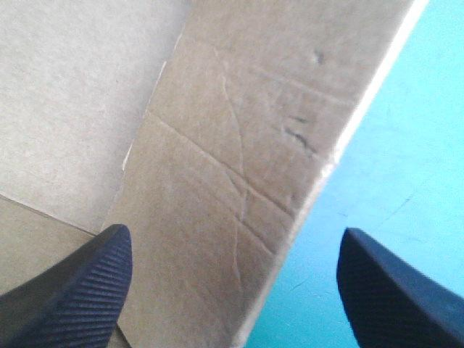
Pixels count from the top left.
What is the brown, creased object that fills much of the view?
It looks like a cardboard box.
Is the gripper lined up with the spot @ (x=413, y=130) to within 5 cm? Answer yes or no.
No.
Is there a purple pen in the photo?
No, there is no purple pen in view.
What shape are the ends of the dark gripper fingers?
Rounded
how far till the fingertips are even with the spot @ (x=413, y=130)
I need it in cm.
9.7 cm.
